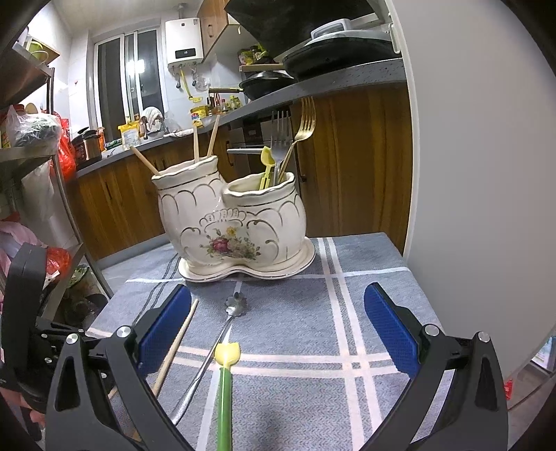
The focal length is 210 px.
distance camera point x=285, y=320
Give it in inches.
Approx. 8.0 inches.
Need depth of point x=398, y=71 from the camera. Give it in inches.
Approx. 9.3 inches.
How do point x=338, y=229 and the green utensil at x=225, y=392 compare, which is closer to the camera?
The green utensil at x=225, y=392.
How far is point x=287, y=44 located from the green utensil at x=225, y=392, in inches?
Approx. 61.7 inches.
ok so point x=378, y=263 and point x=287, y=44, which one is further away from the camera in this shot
Point x=287, y=44.
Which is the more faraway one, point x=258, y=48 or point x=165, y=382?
Point x=258, y=48.
